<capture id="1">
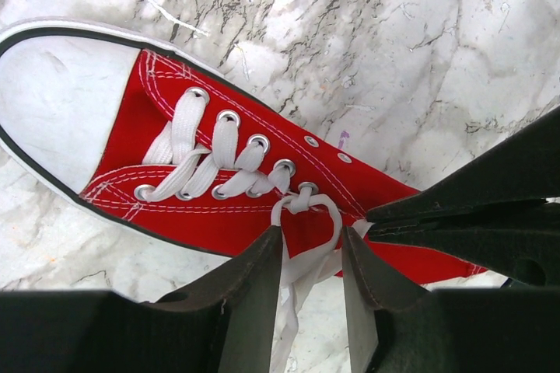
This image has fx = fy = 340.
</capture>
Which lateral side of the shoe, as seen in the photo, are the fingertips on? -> right
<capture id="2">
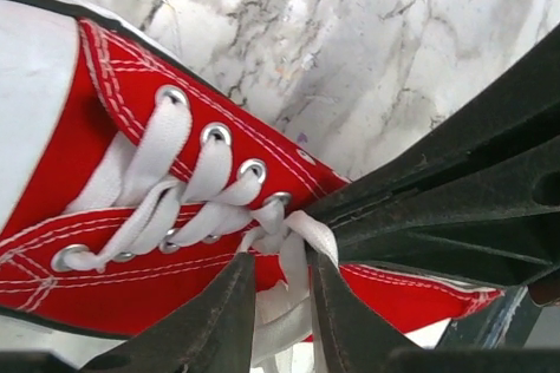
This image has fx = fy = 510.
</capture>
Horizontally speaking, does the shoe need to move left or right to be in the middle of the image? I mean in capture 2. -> right
